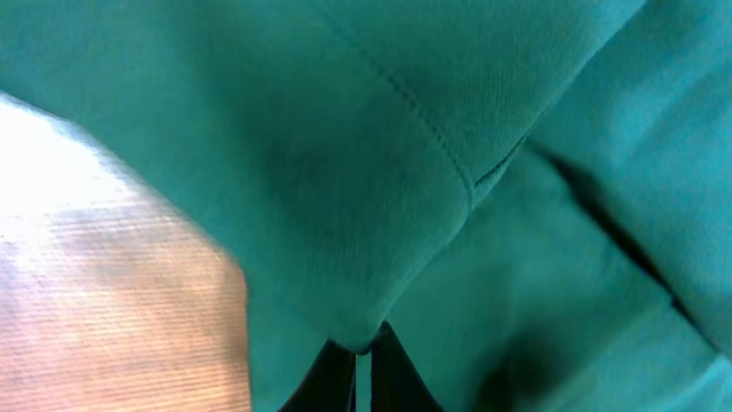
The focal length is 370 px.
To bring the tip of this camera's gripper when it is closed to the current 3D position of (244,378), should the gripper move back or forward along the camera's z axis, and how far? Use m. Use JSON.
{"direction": "forward", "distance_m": 0.061}

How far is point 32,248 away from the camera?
0.120 m

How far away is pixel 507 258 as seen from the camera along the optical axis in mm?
168

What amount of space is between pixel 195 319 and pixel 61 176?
67mm

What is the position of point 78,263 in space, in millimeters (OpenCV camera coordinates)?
(-99, 19, 125)

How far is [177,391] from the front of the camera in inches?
5.79

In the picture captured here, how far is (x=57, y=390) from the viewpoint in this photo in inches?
5.20

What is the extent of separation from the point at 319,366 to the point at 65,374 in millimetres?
121

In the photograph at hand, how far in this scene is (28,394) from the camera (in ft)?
0.423

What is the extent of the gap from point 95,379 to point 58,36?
11.7 cm

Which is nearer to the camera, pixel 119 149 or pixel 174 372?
pixel 119 149

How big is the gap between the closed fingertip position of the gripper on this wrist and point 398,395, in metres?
0.037

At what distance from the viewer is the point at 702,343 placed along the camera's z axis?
205 millimetres

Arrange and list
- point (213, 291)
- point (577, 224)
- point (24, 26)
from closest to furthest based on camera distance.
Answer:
point (24, 26), point (213, 291), point (577, 224)

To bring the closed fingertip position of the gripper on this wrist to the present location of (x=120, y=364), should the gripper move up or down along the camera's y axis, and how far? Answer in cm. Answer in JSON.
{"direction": "down", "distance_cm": 2.5}

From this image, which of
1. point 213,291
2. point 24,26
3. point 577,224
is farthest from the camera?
point 577,224

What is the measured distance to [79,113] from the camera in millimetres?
114

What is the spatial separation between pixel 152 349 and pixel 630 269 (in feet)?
0.729

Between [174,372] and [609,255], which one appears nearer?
[174,372]

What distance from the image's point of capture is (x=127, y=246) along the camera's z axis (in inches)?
5.11

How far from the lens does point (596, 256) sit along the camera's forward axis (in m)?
0.181

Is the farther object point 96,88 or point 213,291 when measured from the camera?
point 213,291

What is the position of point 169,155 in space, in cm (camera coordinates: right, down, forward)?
(-6.5, -1.7, 12.1)

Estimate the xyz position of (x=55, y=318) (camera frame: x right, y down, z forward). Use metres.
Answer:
(-0.108, 0.039, 0.127)

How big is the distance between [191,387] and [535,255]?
0.159m

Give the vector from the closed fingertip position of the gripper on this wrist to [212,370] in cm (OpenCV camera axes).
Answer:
(-6.2, 3.3, 5.5)

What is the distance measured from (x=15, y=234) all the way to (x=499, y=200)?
175 millimetres
